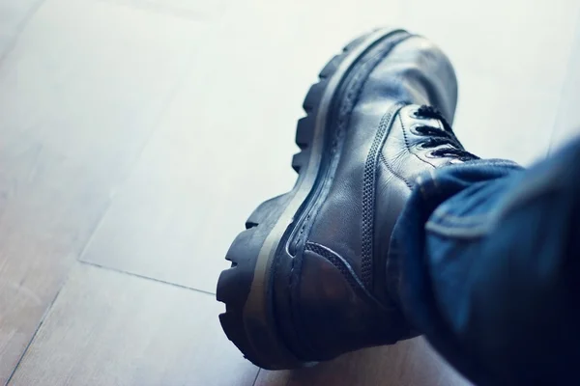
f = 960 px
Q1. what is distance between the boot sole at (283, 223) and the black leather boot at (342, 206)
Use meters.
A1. roughly 0.049 meters

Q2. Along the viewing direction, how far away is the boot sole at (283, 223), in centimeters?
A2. roughly 75.7 centimeters

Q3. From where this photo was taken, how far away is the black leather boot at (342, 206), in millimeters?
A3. roughly 745 millimeters

